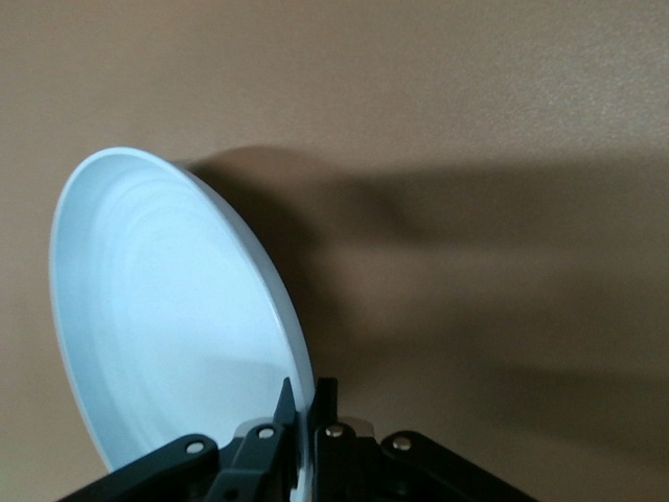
- Compute the depth of the surface at (470, 331) in camera coordinates.
- approx. 0.159 m
- Estimate depth: the surface at (370, 243).
- approx. 0.171 m
- Can you see a blue plate? (yes/no)
- yes
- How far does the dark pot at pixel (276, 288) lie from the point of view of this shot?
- not in this picture
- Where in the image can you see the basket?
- basket not found
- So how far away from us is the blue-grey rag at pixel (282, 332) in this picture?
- no blue-grey rag in view
